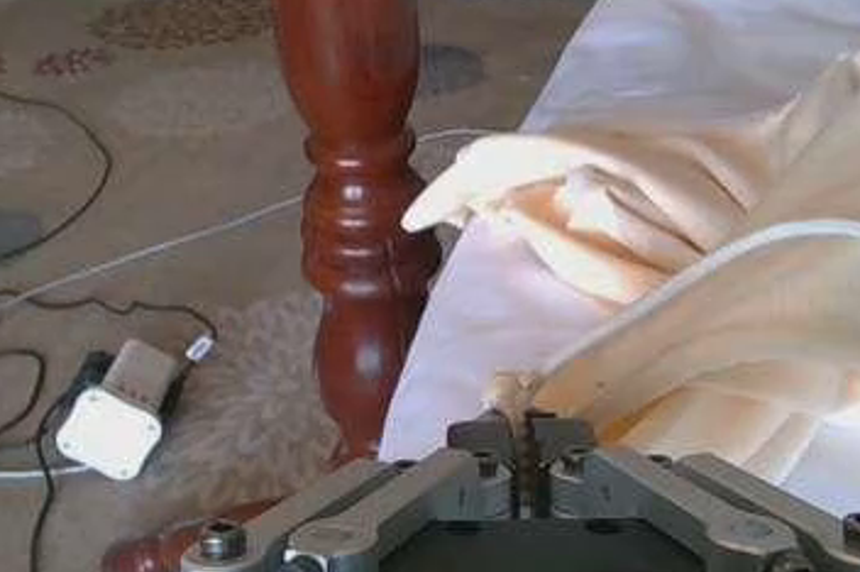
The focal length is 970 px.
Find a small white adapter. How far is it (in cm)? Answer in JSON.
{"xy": [111, 429], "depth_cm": 110.9}
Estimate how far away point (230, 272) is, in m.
1.532
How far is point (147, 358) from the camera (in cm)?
122.0
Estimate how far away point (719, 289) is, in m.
0.263
